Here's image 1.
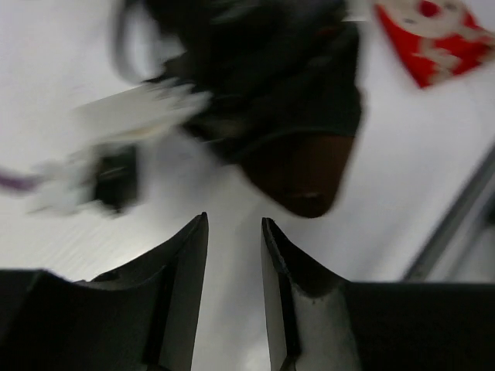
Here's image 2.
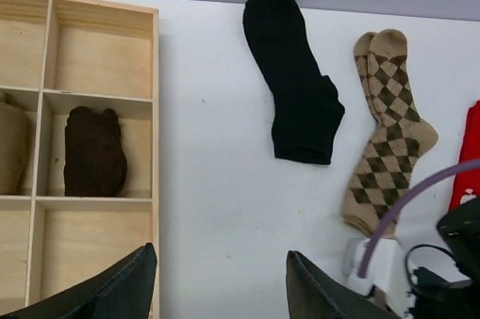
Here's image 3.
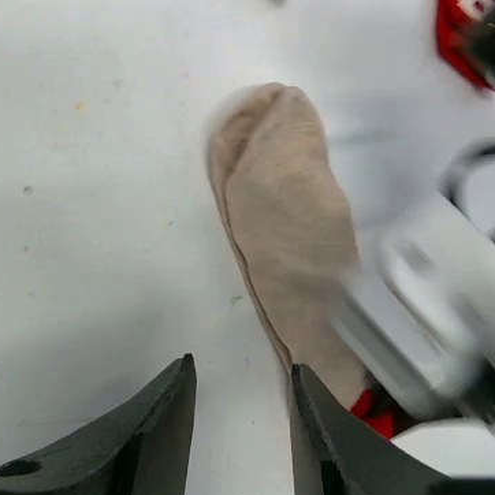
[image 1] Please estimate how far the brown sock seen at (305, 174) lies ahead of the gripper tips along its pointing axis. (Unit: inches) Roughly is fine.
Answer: 2 inches more.
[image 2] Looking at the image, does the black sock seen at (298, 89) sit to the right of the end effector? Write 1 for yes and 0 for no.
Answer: 1
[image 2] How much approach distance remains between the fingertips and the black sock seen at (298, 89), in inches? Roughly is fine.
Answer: Estimated 14 inches.
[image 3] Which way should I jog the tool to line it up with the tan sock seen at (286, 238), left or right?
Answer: Right, that's it.
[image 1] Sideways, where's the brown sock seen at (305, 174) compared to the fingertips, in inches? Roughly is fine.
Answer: That's 2 inches right.
